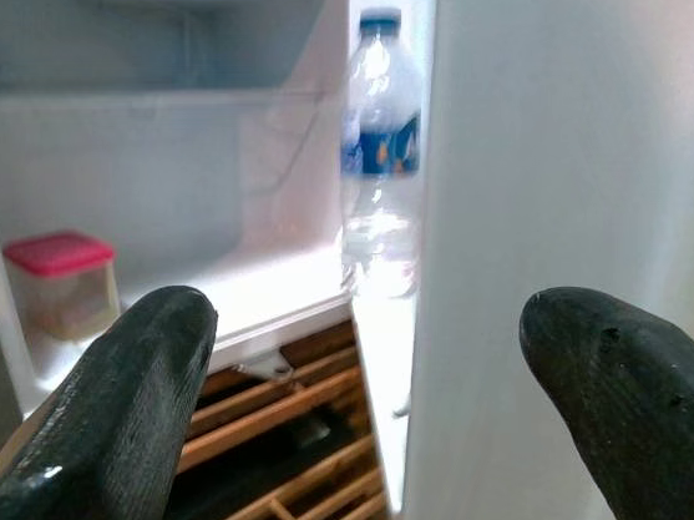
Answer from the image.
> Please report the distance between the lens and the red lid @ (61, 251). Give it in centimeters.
approximately 38.2 centimeters
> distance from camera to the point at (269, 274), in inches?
approximately 20.9 inches
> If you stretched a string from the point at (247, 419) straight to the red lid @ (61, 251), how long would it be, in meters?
approximately 0.195 meters
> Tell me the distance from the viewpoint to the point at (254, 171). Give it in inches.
approximately 22.8 inches
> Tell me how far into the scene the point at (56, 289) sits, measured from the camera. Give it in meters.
approximately 0.372 meters
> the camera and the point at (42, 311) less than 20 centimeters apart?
no
